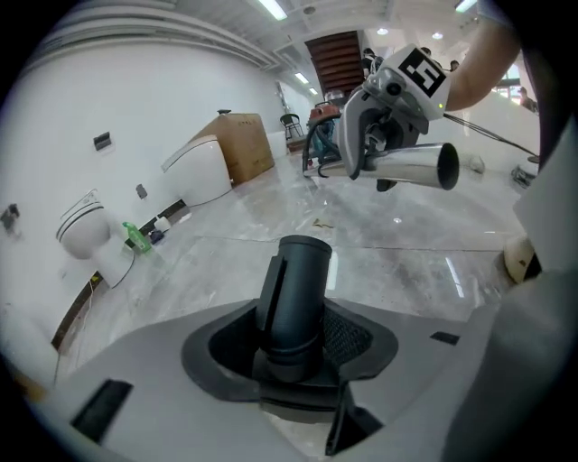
[INFO] depth of the surface at (345, 161): 144 mm
[INFO] depth of the surface at (242, 232): 448 mm
[INFO] depth of the surface at (267, 160): 1447 mm
[INFO] depth of the surface at (163, 194): 1181 mm
[INFO] depth of the surface at (316, 109): 771 mm
[INFO] depth of the surface at (395, 207): 334 mm
[INFO] camera depth of the surface at (189, 276): 337 mm
[INFO] the surface at (242, 232)–the surface at (163, 194) distance: 1491 mm
